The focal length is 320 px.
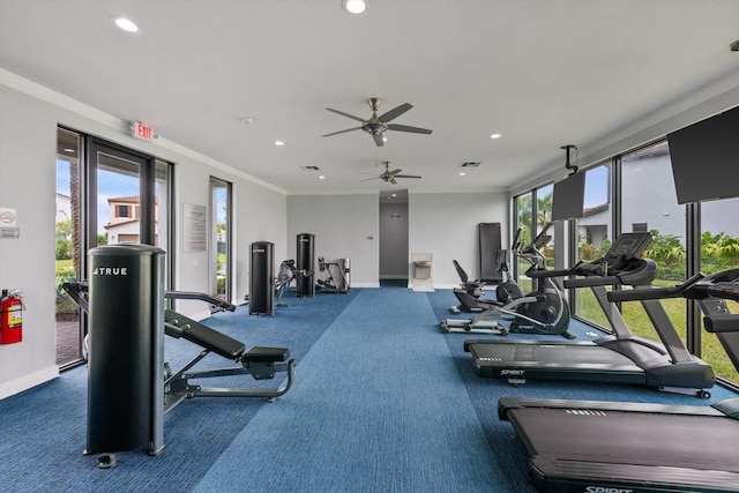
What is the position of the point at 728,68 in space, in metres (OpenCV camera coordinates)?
(3.09, -1.53, 2.72)

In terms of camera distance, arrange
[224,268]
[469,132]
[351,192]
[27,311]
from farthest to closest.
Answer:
[351,192]
[224,268]
[469,132]
[27,311]

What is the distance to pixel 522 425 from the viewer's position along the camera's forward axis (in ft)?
6.56

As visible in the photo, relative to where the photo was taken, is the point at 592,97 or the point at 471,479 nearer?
the point at 471,479

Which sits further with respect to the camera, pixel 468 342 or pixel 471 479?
pixel 468 342

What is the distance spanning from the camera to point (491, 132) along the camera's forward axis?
4371 millimetres

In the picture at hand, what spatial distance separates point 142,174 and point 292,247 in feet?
17.2

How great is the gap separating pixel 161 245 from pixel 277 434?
385 centimetres

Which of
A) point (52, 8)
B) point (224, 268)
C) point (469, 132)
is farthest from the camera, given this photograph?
point (224, 268)

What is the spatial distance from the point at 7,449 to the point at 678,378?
5060 mm

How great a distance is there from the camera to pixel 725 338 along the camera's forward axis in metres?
1.92

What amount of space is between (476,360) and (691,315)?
235cm

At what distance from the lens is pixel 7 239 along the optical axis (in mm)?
2760

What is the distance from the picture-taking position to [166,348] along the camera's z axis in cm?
397

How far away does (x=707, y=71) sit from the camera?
9.05 ft

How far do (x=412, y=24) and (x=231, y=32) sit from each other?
129cm

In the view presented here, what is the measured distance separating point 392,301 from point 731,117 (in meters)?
5.63

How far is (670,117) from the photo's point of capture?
3.50 metres

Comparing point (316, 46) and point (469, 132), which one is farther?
point (469, 132)

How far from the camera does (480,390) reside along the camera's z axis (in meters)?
2.84

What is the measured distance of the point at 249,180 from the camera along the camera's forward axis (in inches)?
286

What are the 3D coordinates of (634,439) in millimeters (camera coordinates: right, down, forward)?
(1582, 1151, 1885)

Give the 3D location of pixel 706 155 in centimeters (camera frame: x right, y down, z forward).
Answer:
(290, -79, 272)
